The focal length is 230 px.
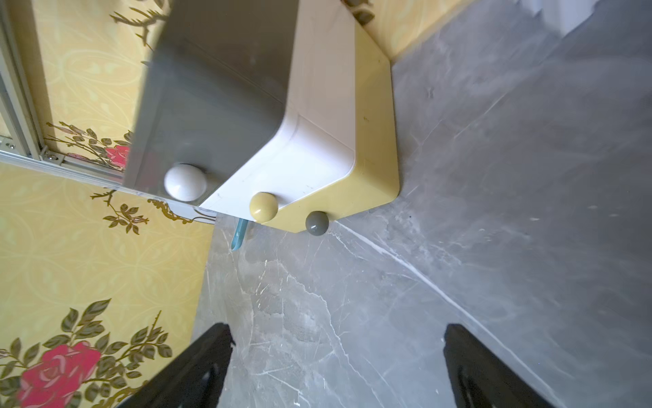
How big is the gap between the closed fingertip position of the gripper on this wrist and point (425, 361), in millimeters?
138

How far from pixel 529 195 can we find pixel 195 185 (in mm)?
251

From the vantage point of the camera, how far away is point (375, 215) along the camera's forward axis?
10.42 inches

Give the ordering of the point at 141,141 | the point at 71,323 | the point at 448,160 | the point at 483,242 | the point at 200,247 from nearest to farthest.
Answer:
the point at 141,141
the point at 483,242
the point at 448,160
the point at 71,323
the point at 200,247

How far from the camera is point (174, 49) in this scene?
0.365 ft

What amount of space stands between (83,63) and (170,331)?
60.8cm

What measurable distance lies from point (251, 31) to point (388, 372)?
10.74 inches

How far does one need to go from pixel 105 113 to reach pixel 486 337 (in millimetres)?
678

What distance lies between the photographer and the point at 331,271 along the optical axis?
0.293 meters

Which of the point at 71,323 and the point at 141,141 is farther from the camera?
the point at 71,323

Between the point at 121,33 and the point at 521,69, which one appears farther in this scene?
the point at 121,33

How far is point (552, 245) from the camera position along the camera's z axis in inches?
5.95

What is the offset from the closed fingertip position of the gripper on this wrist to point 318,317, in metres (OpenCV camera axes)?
(-0.019, 0.081, 0.194)

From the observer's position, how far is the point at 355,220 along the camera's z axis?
28.5cm

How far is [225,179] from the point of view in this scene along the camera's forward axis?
0.197 m

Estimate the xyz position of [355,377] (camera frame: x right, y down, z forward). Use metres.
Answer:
(0.022, 0.162, 0.231)

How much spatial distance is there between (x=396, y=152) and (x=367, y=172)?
6.5 centimetres

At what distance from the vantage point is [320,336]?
280 mm

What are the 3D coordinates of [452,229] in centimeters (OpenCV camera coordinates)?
(10.4, 1.9, 20.0)

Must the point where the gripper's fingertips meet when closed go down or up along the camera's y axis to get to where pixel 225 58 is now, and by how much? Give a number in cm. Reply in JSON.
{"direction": "up", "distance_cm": 12.6}

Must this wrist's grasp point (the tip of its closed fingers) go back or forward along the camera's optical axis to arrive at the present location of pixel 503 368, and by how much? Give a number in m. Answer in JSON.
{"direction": "back", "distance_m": 0.026}

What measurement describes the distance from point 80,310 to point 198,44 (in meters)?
0.739

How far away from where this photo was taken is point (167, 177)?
17.5 centimetres

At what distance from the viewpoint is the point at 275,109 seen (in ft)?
0.480

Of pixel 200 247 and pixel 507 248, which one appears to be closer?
pixel 507 248

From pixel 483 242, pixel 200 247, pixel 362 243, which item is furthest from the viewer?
pixel 200 247

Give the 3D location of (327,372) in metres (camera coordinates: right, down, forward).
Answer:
(-0.006, 0.175, 0.258)
